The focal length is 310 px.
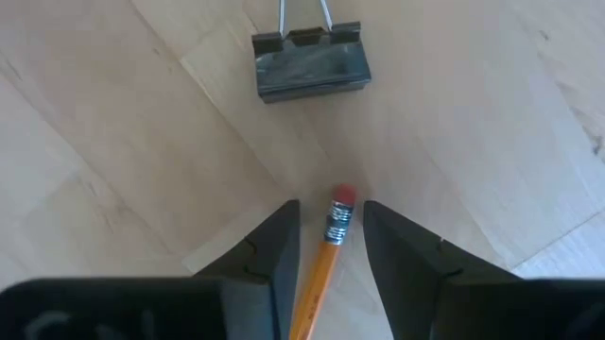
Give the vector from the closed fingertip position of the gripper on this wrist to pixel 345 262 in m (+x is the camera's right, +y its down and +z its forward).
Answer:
(0.005, 0.015, 0.001)

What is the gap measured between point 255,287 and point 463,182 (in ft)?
0.275

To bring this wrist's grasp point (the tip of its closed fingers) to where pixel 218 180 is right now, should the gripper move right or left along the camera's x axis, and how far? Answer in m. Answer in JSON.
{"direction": "left", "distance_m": 0.038}

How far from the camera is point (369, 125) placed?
100mm

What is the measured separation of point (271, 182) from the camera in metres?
0.103

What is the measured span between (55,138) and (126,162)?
2.3cm

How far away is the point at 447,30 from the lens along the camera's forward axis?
95 mm

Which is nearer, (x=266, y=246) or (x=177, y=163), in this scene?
(x=266, y=246)

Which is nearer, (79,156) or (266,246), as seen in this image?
(266,246)

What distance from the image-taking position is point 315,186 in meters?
0.104

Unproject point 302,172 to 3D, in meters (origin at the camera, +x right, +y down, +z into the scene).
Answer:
(0.000, 0.001, 0.103)

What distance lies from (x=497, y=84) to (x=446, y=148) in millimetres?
26

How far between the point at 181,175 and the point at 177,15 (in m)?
0.049

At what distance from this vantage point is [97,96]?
0.095m

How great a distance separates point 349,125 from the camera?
100 millimetres

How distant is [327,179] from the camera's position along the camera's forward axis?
103 mm

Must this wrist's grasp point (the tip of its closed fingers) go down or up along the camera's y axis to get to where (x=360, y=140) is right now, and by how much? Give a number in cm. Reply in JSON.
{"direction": "up", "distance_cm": 2.8}

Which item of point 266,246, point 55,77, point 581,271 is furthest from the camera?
point 581,271

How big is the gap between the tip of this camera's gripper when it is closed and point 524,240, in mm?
71

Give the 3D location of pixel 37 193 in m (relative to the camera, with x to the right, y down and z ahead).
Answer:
(-0.087, 0.008, 0.100)

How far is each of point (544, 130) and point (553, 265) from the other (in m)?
0.052

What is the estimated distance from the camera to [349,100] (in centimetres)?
9.8

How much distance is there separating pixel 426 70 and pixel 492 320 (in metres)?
0.075

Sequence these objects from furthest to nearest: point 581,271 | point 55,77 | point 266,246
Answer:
point 581,271, point 55,77, point 266,246

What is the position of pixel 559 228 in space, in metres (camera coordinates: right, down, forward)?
(0.093, 0.022, 0.110)

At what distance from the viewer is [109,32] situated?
91mm
